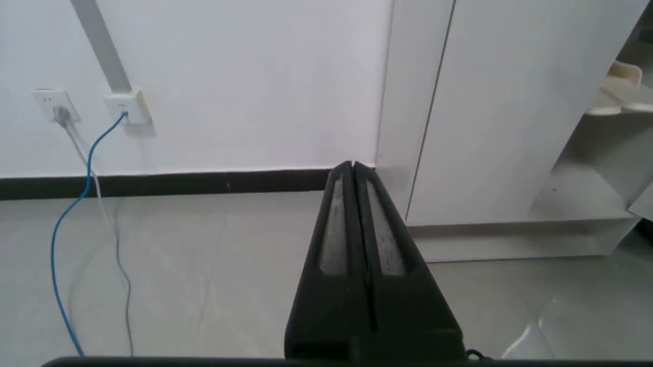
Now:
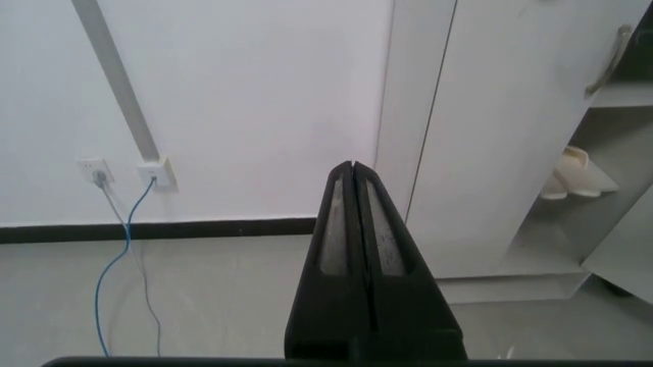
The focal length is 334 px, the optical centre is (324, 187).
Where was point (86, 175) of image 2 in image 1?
[45, 112]
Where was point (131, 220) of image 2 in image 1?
[101, 172]
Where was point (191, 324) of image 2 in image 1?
[166, 285]
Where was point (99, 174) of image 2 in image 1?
[61, 111]
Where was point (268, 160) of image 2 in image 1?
[257, 93]
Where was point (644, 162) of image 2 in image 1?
out of view
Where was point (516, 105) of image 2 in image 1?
out of view
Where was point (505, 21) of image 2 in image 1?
out of view
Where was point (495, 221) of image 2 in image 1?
[530, 140]
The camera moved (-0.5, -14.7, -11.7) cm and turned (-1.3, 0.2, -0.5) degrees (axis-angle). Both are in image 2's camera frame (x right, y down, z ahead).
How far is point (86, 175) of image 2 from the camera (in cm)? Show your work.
In image 1: (45, 112)
Lens distortion: small
Without the rotation = (45, 112) rotated by (1.3, -0.2, 0.5) degrees = (42, 101)
Disparity in y = 101 − 175 = -74 px
Pixels from centre = 101 − 187 = -86 px
Depth = (focal length × move down − pixels from centre × move ahead) ÷ disparity = (334 × (-14.7) − (-86) × (-11.7)) ÷ (-74) = (-4909.8 − 1006.2) ÷ (-74) = -5916 ÷ (-74) = 79.9 cm
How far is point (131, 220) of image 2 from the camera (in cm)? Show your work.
In image 1: (101, 172)
Lens distortion: small
Without the rotation = (101, 172) rotated by (1.3, -0.2, 0.5) degrees = (99, 162)
Disparity in y = 162 − 220 = -58 px
Pixels from centre = 162 − 187 = -25 px
Depth = (focal length × move down − pixels from centre × move ahead) ÷ disparity = (334 × (-14.7) − (-25) × (-11.7)) ÷ (-58) = (-4909.8 − 292.5) ÷ (-58) = -5202.3 ÷ (-58) = 89.7 cm
